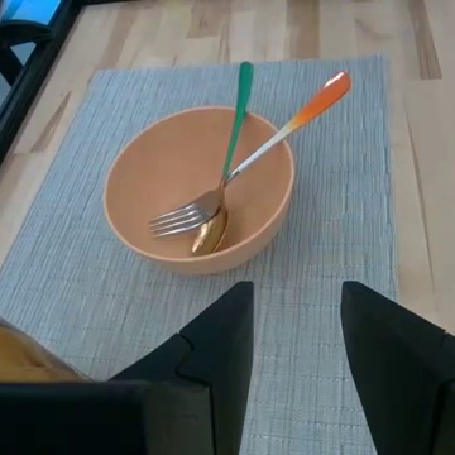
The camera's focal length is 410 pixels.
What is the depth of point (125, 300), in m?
0.34
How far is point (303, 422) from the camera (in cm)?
27.7
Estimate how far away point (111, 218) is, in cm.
30.0
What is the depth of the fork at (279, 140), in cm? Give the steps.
Physical size ≈ 19.2 cm
Edges: (157, 237), (349, 86)
Size in the image = √((349 − 157)² + (237 − 86)²) = 244 px
Depth = focal length × physical size ÷ size in the image = 410 × 19.2 ÷ 244 = 32.3 cm
